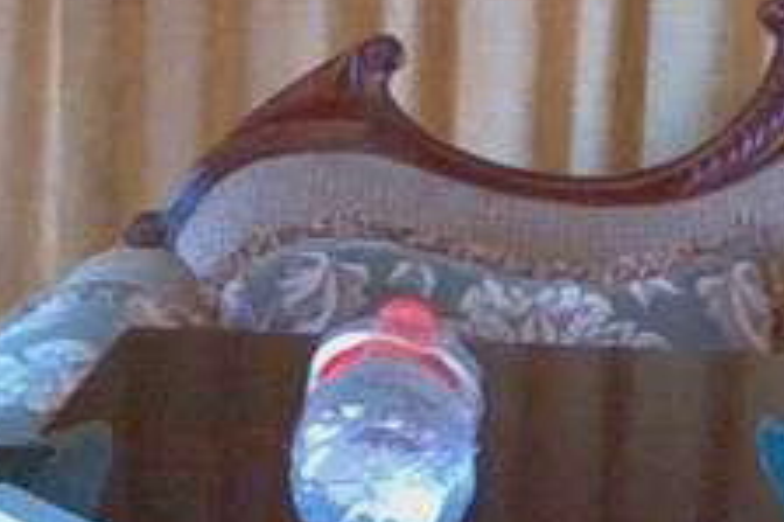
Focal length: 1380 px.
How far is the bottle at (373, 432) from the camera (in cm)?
49.0
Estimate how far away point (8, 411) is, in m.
1.216
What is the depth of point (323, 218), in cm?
181.8
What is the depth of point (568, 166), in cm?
246.8
